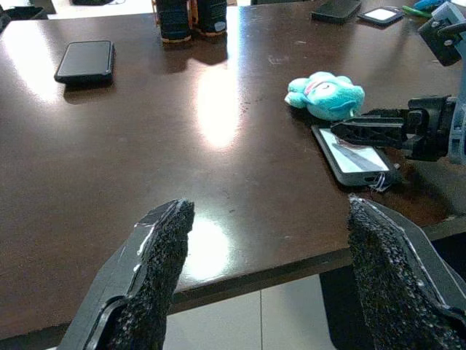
(1) Reading the image from left to right, which do you come to first, the black phone or the teal plush keychain?
Solution: the black phone
(2) A gripper sweeps horizontally across the image from the right edge to the left edge. Which does it pass first, the teal plush keychain or the black phone?
Solution: the teal plush keychain
